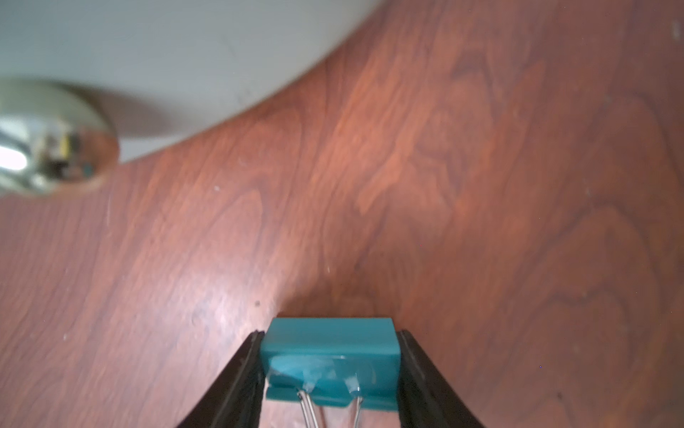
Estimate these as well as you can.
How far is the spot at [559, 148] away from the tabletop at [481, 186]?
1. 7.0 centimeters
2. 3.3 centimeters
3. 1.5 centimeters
2
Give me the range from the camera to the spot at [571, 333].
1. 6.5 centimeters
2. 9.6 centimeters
2
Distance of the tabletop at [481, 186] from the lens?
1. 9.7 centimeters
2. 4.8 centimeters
1
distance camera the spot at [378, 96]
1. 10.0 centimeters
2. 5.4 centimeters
1
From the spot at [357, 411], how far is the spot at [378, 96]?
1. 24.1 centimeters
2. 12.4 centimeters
2
